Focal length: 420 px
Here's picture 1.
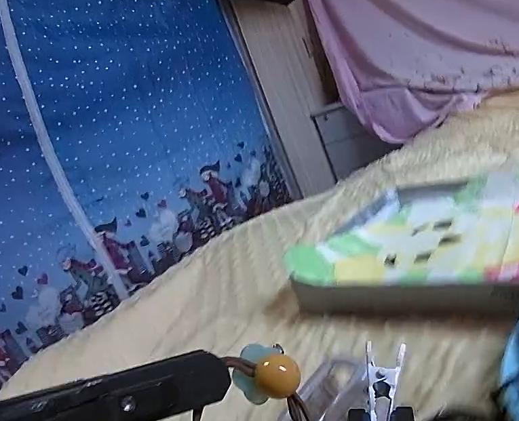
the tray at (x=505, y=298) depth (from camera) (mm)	219
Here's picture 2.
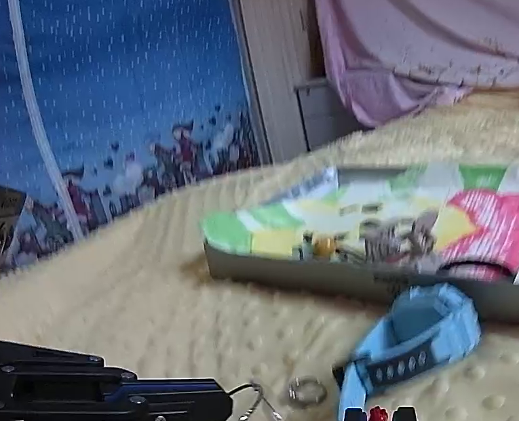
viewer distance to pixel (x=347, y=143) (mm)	754
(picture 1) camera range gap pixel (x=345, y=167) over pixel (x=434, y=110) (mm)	348
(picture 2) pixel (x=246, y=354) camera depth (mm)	260
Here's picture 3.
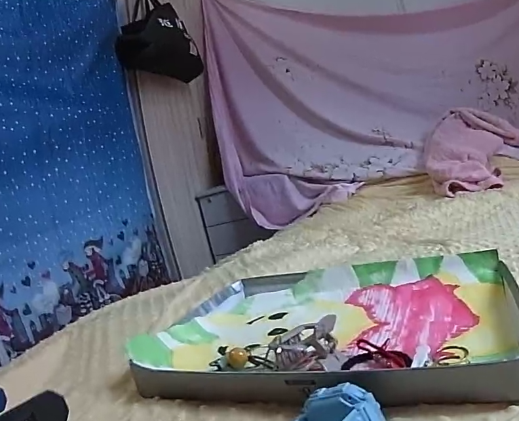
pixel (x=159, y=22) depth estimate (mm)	1431
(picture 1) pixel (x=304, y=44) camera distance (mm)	1706
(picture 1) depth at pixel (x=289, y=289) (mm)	399
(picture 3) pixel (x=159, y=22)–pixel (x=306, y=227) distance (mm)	990
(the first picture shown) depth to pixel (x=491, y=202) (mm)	417
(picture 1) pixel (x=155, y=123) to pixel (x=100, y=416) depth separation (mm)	1024
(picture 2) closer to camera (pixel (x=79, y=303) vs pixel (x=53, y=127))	pixel (x=79, y=303)
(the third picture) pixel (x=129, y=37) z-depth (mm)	1394
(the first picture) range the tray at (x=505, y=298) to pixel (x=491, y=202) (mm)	235
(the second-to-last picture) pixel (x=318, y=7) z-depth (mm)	1612
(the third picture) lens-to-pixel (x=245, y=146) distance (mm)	1733
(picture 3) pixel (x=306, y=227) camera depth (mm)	1067
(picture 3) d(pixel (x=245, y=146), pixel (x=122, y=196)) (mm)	598
